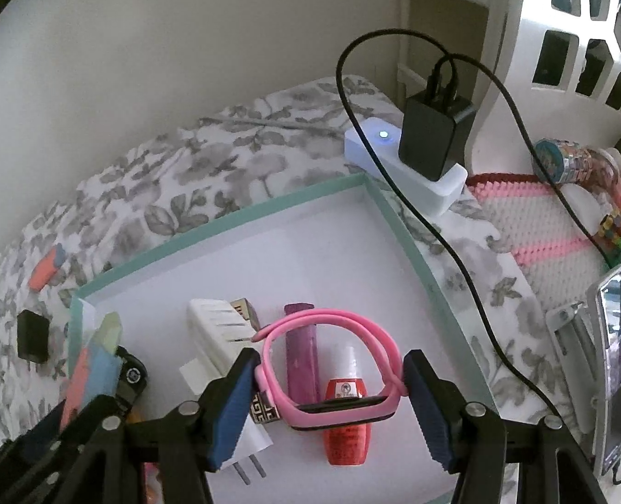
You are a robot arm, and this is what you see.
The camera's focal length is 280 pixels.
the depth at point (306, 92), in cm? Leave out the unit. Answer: 36.5
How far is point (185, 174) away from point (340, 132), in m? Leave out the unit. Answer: 0.183
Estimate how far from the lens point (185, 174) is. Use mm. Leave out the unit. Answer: 298
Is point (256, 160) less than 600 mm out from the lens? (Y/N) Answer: Y.
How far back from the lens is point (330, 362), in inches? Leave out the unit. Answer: 6.8
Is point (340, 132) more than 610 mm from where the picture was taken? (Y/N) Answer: N.
